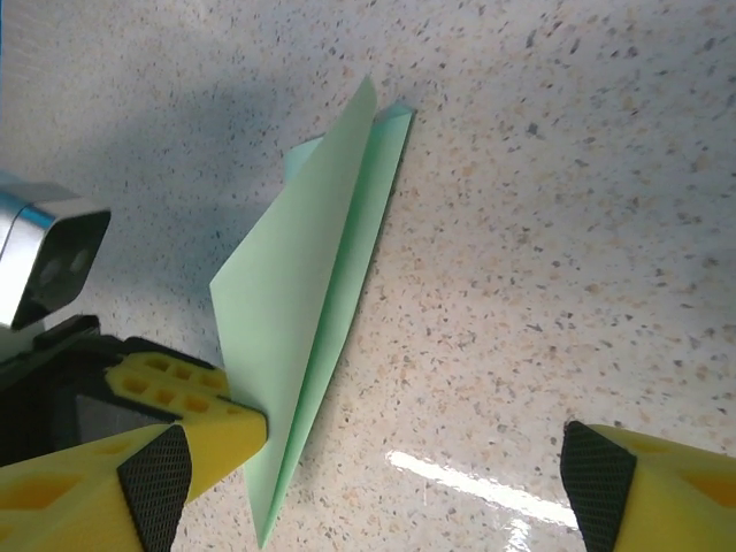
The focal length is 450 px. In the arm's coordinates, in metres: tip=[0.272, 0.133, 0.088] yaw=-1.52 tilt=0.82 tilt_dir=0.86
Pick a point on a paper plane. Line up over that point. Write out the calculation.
Paper plane: at (301, 311)
Going straight down, the gripper lands at: (518, 390)
Error right in the picture ≈ -0.074 m
Error up in the picture ≈ 0.028 m
Picture right, in the arm's axes = (cos(yaw), sin(yaw)) = (cos(-1.52), sin(-1.52)) = (0.051, -0.999)
Picture up, in the arm's axes = (-sin(yaw), cos(yaw)) = (0.999, 0.051)
Move = error right · picture right + error up · picture up = -0.074 · (0.051, -0.999) + 0.028 · (0.999, 0.051) = (0.024, 0.075) m
New position = tip + move = (0.272, 0.133) + (0.024, 0.075) = (0.296, 0.208) m
Length of the move = √(0.024² + 0.075²) = 0.079 m
Lined up to begin with (within 0.02 m)? 0.079 ≥ 0.02, so no
